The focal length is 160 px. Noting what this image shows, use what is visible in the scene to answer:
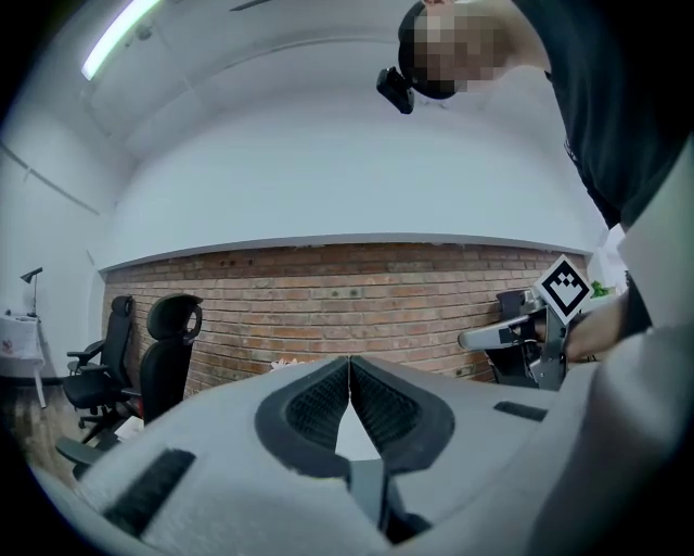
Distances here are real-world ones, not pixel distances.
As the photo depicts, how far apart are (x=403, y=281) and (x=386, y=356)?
0.355m

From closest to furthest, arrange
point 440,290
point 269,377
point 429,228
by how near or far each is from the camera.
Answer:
point 269,377 → point 429,228 → point 440,290

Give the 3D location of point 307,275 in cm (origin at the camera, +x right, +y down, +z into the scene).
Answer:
(-19.0, -1.1, 77.5)

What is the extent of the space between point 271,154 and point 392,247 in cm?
90.0

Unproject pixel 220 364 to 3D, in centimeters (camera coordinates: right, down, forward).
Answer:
(-66.6, 45.9, 67.7)

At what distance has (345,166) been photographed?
75.0 cm

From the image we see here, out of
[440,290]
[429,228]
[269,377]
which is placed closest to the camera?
[269,377]

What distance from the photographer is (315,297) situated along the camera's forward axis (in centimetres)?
74.9

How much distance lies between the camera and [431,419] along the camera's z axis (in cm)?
4.3

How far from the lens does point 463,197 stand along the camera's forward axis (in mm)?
701

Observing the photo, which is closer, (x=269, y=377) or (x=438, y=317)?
(x=269, y=377)

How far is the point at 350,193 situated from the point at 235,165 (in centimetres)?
79.6

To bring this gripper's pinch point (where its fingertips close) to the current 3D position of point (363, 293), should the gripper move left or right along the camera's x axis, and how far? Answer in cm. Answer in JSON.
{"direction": "right", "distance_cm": 7.1}

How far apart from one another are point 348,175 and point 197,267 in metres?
1.038

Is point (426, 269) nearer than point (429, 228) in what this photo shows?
No

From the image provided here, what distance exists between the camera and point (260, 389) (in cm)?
6.4

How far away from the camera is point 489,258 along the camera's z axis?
76.4 cm

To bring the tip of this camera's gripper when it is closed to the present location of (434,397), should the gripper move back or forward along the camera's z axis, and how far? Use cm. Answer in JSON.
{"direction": "back", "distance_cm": 5.5}

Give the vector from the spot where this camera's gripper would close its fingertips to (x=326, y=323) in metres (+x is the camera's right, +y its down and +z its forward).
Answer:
(-0.098, 0.153, 0.610)

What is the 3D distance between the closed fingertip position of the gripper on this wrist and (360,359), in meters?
0.011

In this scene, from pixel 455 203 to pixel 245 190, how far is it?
3.614 ft

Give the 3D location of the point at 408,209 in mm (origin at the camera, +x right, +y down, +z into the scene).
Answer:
(279, -311, 683)

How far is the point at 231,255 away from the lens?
815mm

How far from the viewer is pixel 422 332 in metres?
0.694

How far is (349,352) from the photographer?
68.7cm

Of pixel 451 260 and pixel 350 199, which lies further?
pixel 451 260

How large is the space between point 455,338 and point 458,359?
110mm
